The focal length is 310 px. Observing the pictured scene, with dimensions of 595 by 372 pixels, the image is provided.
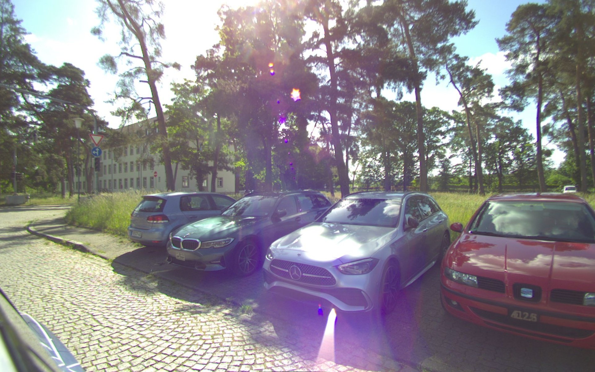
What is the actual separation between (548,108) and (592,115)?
7817 mm

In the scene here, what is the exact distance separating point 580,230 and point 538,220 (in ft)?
2.97

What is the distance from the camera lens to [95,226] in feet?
37.9

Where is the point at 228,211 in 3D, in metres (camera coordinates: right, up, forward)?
(-1.48, -0.60, 7.16)

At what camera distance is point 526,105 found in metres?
34.1

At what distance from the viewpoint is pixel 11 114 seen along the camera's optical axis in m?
37.8

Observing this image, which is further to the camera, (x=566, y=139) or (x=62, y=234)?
(x=566, y=139)

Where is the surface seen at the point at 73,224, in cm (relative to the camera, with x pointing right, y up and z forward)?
(-926, -162, 1307)

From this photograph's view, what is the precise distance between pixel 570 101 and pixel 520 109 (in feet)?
26.2

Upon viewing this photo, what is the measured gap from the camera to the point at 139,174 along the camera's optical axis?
6450cm

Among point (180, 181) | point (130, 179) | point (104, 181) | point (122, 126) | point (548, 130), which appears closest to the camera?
point (122, 126)

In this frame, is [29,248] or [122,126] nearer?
[29,248]

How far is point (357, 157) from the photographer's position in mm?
14791

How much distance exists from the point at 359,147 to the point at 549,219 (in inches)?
406

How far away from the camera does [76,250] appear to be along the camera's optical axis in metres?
8.26

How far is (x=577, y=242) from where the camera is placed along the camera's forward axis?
3.14m

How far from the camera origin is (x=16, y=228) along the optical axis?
13.6 meters

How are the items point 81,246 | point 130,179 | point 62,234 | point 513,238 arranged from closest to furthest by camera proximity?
point 513,238, point 81,246, point 62,234, point 130,179

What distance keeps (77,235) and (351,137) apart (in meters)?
11.7

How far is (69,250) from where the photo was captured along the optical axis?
324 inches

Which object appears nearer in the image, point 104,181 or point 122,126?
point 122,126

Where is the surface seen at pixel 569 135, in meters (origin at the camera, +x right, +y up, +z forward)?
(38.25, 6.63, 42.70)

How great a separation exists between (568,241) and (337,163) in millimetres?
10368
